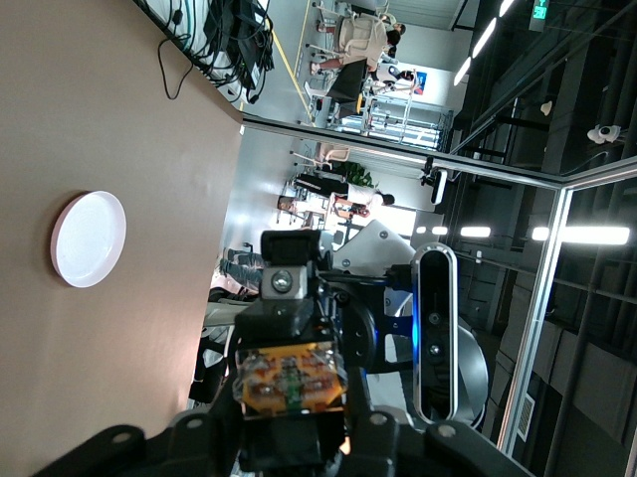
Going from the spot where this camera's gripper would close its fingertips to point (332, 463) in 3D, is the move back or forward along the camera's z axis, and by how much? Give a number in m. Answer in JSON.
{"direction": "back", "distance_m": 0.039}

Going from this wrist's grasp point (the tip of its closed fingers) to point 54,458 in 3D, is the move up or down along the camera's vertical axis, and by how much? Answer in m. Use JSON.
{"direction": "down", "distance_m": 0.377}

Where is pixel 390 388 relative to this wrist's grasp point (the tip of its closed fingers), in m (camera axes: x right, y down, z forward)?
(0.057, 0.035, 0.093)

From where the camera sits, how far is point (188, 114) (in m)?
1.031

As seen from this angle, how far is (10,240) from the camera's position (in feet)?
1.874

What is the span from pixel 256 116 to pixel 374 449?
143.0cm

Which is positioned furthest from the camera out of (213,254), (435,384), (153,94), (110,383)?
(213,254)

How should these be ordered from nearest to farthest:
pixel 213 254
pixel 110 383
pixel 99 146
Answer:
1. pixel 99 146
2. pixel 110 383
3. pixel 213 254

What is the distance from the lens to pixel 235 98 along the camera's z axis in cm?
132.3

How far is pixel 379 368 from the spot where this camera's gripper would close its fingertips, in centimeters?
10.9

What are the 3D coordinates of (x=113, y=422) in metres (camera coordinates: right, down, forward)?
(-0.530, 0.461, 0.976)

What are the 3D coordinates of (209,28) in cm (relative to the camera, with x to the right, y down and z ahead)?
(-30.0, -57.5, 102.4)

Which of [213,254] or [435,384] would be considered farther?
[213,254]

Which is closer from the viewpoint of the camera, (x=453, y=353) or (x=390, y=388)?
(x=453, y=353)

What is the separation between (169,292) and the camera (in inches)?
45.17

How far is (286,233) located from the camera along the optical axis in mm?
198

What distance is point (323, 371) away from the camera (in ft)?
0.417

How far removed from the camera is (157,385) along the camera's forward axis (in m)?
1.194

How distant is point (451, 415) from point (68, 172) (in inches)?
27.57

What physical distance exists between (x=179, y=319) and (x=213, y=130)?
24.37 inches

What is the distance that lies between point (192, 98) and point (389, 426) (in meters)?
1.084

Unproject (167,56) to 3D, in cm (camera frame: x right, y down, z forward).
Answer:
(-35.1, -42.7, 87.4)

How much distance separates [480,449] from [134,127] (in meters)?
0.887

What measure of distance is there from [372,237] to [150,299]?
895 mm

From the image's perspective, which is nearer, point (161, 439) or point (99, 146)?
point (161, 439)

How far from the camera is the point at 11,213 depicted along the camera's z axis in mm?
564

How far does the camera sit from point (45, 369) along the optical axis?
2.286 ft
